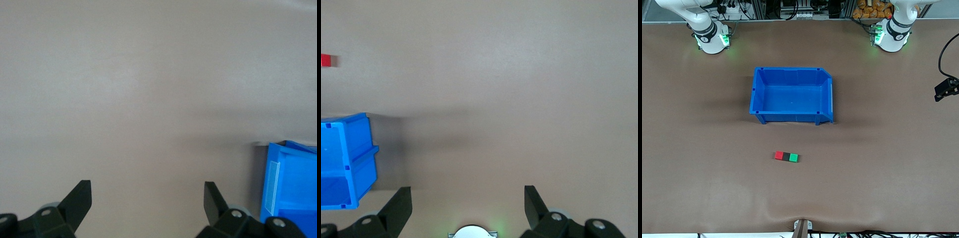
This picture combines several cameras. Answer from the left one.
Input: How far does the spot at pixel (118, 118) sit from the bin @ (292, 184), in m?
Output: 0.567
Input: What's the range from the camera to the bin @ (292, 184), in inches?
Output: 22.8
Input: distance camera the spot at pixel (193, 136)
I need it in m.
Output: 0.579
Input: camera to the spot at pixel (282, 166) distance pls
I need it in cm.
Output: 51.0
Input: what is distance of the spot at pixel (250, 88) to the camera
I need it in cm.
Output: 55.4
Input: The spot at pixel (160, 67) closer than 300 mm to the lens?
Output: no
